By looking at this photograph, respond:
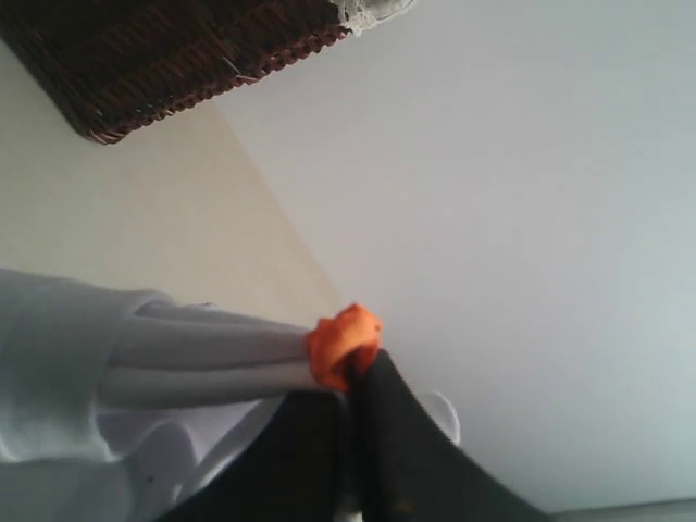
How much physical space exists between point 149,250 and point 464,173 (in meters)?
0.418

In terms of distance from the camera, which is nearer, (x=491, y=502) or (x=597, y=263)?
(x=491, y=502)

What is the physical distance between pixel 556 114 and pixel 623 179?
0.414ft

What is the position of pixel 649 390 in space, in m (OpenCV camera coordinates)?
(0.490, 0.245, 0.878)

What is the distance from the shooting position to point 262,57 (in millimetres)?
468

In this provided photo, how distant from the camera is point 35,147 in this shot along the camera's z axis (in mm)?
514

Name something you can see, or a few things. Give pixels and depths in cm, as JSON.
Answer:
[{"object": "orange neck tag", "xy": [343, 346], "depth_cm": 10.2}]

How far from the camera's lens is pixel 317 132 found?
764 mm

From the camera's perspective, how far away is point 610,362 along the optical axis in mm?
863

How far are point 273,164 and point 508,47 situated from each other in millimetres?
373

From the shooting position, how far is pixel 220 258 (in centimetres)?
70.2

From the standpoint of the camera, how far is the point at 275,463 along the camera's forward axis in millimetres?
73

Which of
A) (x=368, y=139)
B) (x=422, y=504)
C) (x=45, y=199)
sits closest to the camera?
(x=422, y=504)

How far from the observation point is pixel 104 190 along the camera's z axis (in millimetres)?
572

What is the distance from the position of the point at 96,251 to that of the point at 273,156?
0.335m

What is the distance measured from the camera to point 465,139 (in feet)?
2.316

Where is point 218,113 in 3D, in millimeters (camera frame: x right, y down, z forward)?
(-190, -186, 792)

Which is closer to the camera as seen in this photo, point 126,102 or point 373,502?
point 373,502
